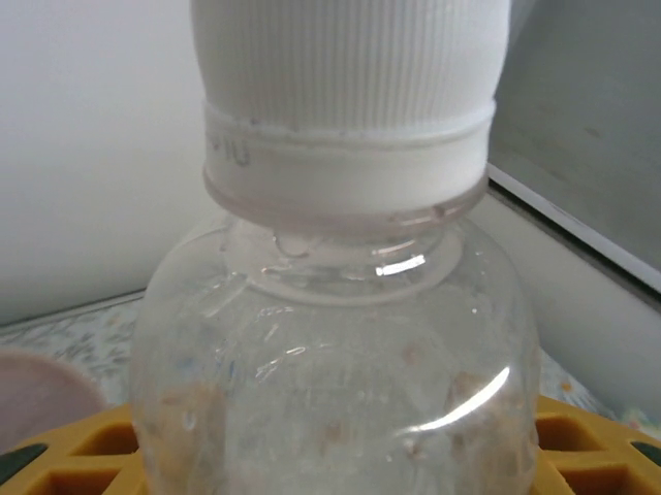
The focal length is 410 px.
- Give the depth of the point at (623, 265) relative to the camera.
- 75 cm.
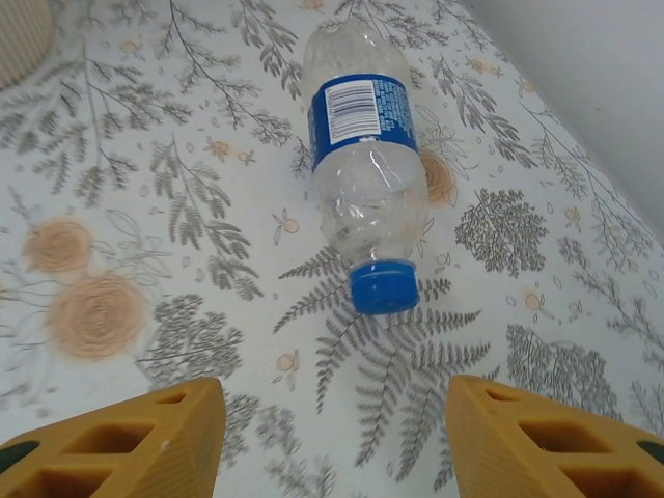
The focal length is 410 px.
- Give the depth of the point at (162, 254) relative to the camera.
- 21 cm.
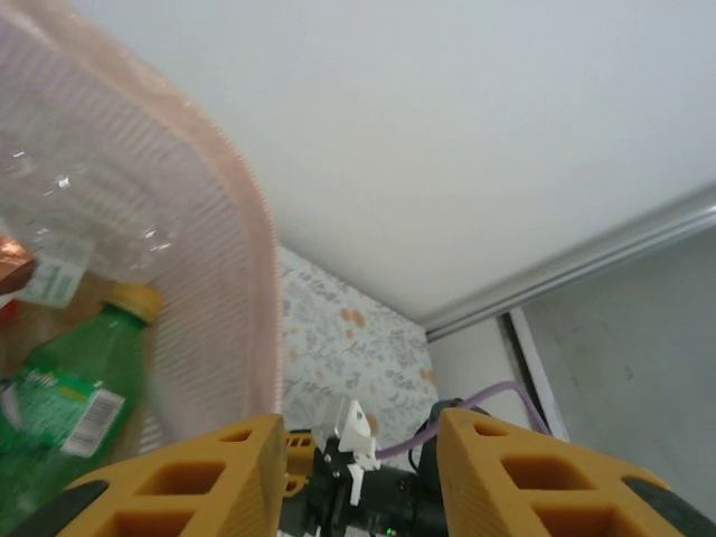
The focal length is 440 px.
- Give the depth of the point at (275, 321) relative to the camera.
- 22 cm.
